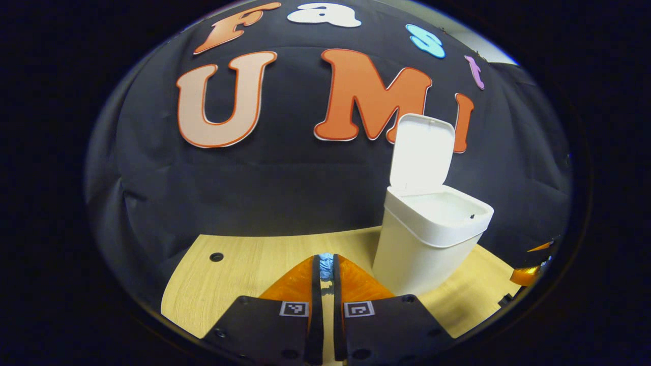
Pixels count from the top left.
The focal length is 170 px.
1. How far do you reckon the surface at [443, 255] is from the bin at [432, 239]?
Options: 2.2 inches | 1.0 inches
2.2 inches
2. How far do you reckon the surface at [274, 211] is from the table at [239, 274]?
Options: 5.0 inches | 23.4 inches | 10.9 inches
10.9 inches
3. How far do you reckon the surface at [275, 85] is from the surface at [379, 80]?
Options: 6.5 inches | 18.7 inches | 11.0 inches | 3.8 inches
11.0 inches
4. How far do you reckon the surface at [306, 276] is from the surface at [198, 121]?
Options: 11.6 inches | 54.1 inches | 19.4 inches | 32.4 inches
19.4 inches
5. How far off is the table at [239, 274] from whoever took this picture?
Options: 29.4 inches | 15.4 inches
15.4 inches
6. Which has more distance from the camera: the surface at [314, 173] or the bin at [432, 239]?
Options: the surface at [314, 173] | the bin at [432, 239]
the surface at [314, 173]
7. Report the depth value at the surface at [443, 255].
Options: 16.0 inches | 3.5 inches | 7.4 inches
7.4 inches
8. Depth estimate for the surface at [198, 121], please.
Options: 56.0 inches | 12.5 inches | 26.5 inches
12.5 inches
